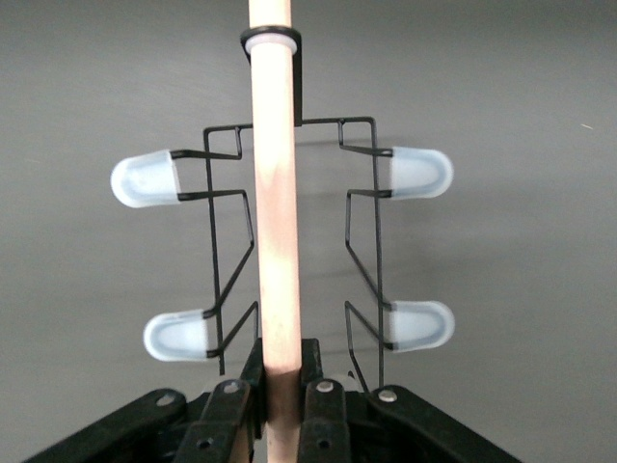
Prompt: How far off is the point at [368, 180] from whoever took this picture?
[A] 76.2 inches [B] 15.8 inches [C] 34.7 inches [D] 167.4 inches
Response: [B] 15.8 inches

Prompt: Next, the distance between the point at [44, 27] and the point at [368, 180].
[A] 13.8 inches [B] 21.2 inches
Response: [A] 13.8 inches

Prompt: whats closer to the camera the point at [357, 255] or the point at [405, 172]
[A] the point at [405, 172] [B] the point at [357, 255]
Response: [A] the point at [405, 172]

